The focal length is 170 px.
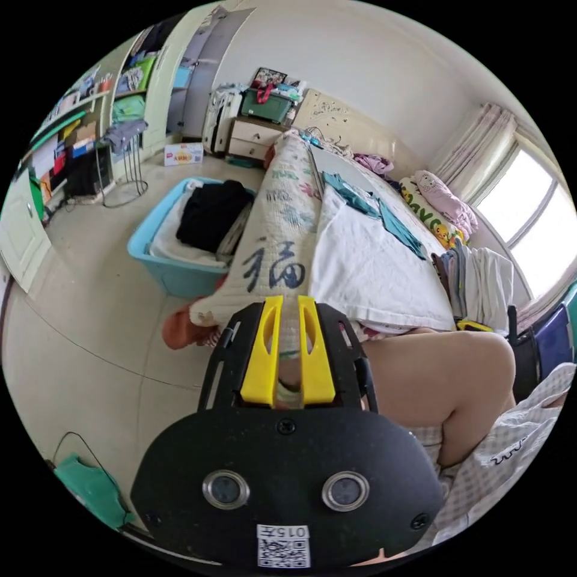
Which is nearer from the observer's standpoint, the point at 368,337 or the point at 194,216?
the point at 368,337

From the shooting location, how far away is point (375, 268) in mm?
320

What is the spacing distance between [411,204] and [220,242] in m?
1.776

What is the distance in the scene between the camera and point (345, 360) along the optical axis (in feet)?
0.239

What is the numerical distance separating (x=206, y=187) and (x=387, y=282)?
768 mm

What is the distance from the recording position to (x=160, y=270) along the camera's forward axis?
424 mm

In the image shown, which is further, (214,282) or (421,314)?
(214,282)

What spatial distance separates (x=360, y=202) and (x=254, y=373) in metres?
0.604

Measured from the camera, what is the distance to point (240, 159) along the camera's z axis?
1.363 metres

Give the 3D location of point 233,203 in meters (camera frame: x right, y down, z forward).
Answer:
(-0.214, -0.339, 0.566)

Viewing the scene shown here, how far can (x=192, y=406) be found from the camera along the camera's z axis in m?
0.445

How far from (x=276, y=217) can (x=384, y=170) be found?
2.126 meters

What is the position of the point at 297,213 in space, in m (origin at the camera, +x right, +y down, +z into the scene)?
(0.015, -0.171, 0.341)

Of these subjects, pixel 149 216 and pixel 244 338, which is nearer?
pixel 244 338

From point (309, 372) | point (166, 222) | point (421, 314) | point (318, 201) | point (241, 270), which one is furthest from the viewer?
point (166, 222)

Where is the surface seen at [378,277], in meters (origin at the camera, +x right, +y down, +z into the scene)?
(0.177, -0.031, 0.309)

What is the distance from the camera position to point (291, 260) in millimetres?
257

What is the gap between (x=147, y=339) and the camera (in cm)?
48.4

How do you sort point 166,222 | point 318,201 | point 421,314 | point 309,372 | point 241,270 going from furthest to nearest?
point 166,222 → point 318,201 → point 421,314 → point 241,270 → point 309,372

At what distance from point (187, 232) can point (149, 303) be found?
0.345 m

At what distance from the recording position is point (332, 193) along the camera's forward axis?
46.8cm

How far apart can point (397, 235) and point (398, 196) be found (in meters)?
1.292

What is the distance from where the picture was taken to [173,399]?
429 mm
